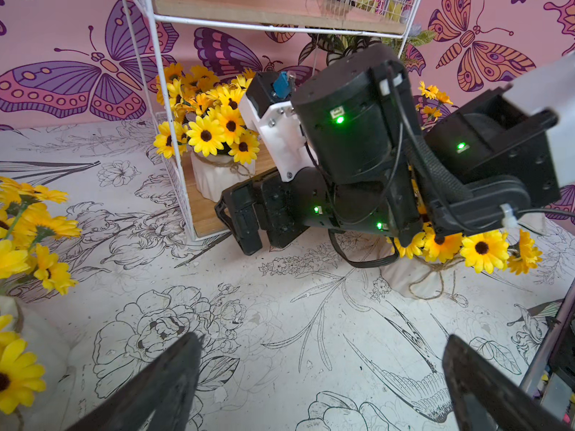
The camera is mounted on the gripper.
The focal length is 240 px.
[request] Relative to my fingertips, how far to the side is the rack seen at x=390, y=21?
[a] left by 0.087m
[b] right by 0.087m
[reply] [b] right by 0.087m
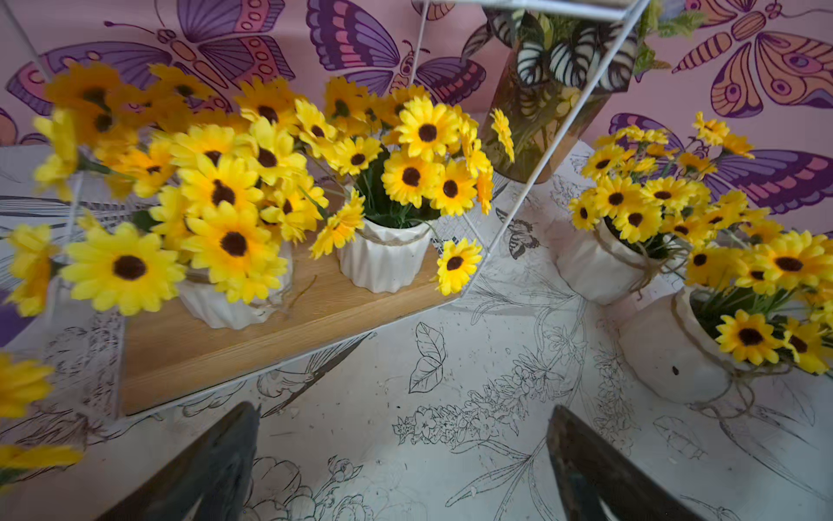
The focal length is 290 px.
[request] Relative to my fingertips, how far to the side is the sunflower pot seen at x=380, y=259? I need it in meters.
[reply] left by 0.020m
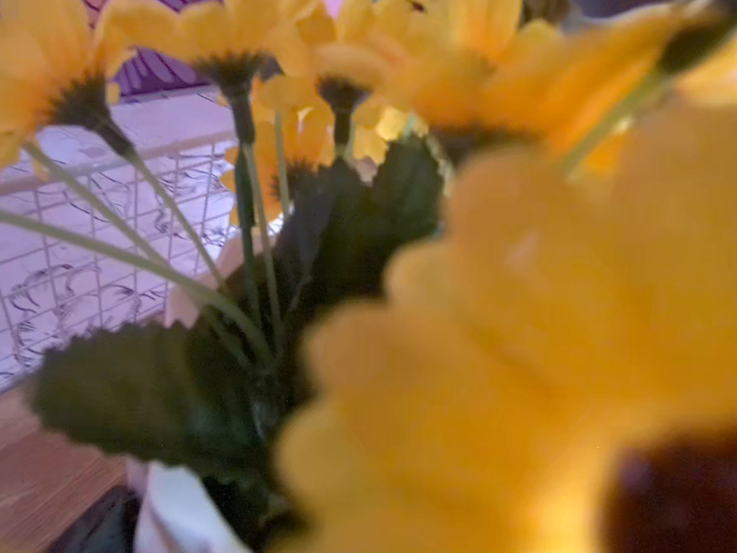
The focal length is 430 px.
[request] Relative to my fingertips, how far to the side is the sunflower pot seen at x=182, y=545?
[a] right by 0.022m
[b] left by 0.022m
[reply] [b] left by 0.022m
